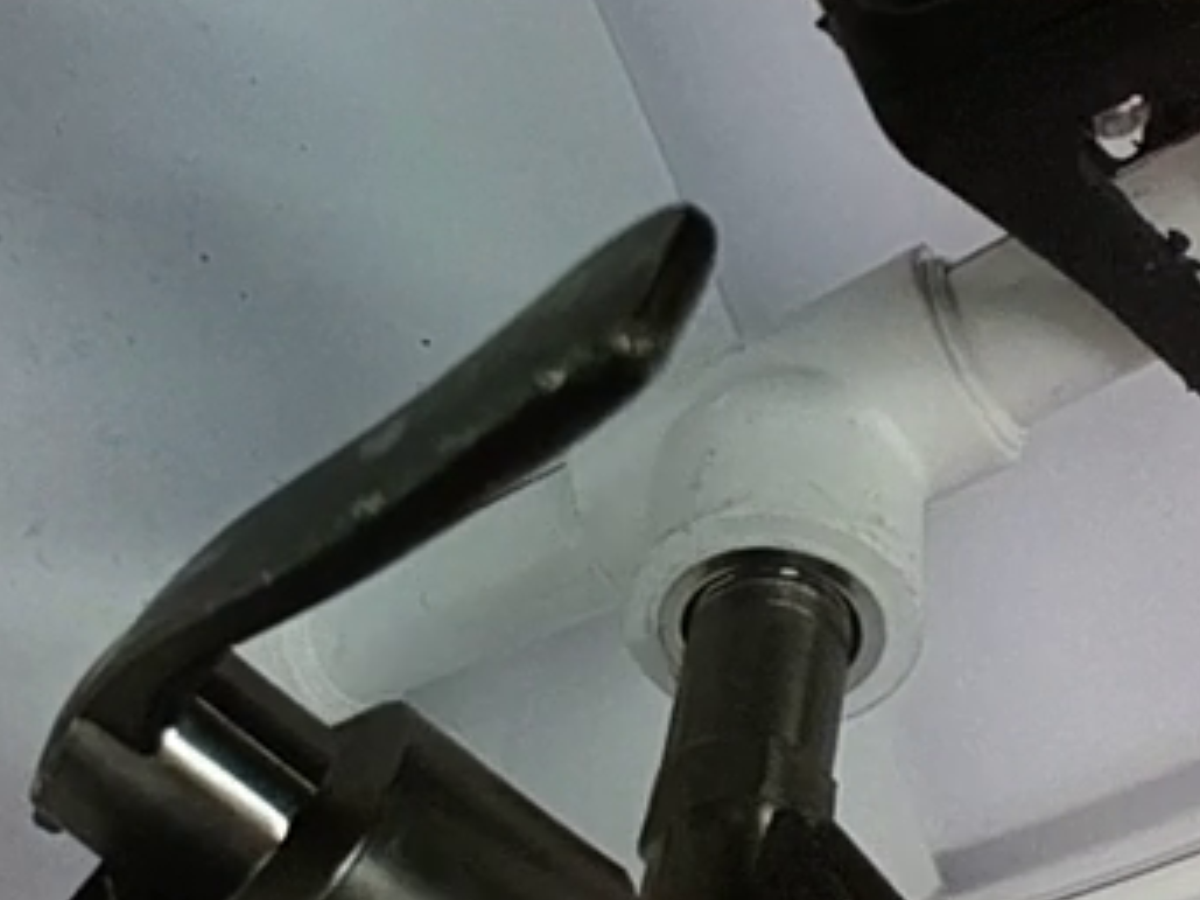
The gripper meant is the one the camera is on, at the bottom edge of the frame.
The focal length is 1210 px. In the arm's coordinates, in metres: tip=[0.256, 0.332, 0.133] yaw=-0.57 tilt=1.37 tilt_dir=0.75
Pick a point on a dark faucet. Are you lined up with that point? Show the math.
Dark faucet: at (400, 849)
Spot straight below the gripper: (501, 889)
Gap right in the image ≈ -0.020 m
Gap up in the image ≈ -0.002 m
Image right, in the arm's axes = (cos(yaw), sin(yaw)) = (cos(-0.57), sin(-0.57)) = (0.842, -0.540)
Image up, in the arm's axes = (-sin(yaw), cos(yaw)) = (0.540, 0.842)
Move = gap right * image right + gap up * image up = -0.020 * (0.842, -0.540) + (-0.002) * (0.540, 0.842) = (-0.018, 0.009) m
Target = tip + move = (0.256, 0.332) + (-0.018, 0.009) = (0.238, 0.341) m
Length of the move = sqrt((-0.018)^2 + 0.009^2) = 0.02012 m
Lined up (within 0.02 m)? 0.02012 >= 0.02, so no
